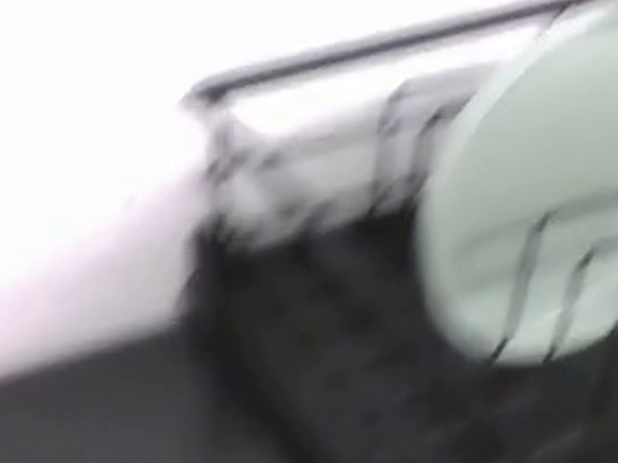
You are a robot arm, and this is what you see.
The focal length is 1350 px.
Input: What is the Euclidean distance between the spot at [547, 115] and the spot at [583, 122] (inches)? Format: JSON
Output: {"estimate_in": 1}
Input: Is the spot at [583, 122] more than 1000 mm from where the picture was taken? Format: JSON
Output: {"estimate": false}
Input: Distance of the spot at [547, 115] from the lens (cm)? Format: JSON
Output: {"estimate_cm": 62}
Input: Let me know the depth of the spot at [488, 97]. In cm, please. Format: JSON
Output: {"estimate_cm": 59}
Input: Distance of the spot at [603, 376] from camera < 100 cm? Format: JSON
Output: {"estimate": true}
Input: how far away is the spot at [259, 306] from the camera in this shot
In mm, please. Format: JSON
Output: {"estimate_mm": 697}
